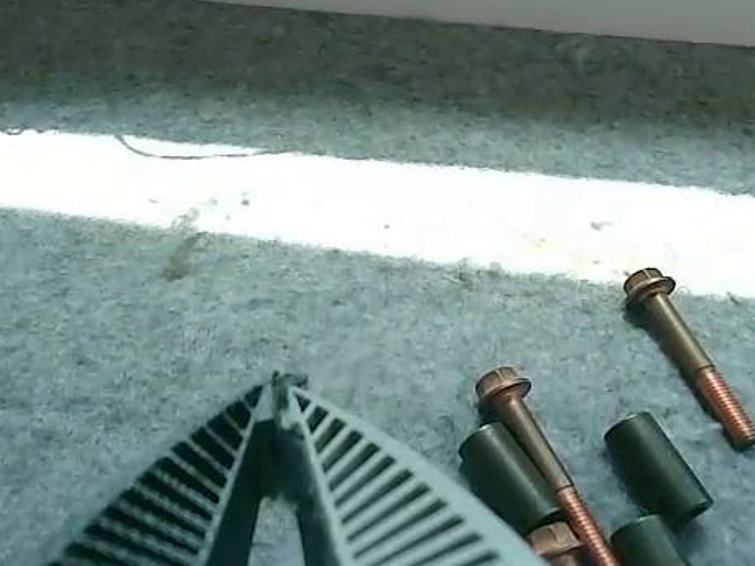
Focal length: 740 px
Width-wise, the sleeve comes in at 20 mm.
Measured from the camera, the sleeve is 238 mm away.
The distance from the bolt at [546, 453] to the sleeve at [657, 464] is 34 mm.
